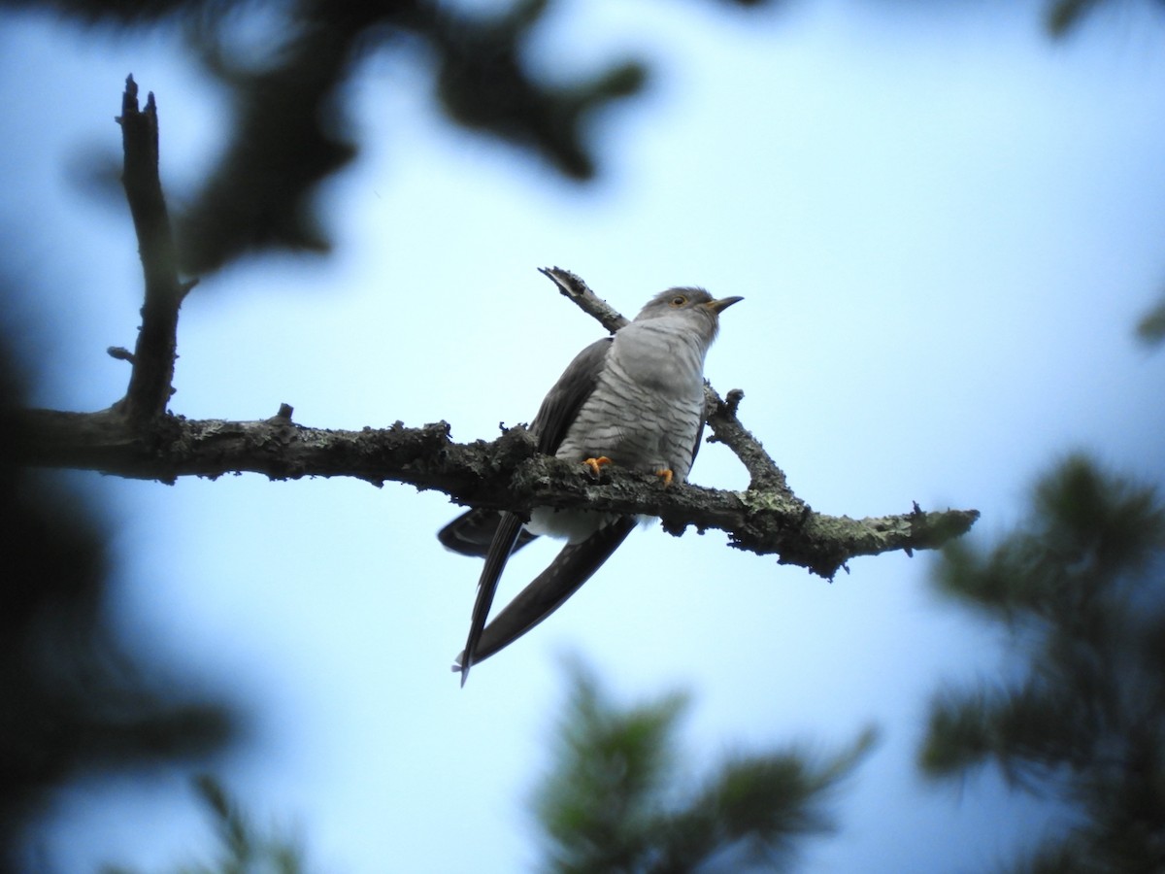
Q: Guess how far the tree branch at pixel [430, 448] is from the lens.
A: 0.850 m
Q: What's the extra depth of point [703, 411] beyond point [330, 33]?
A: 0.641 m
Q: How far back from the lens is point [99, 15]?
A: 0.545 m
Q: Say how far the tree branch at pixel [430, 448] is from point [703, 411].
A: 0.395 m
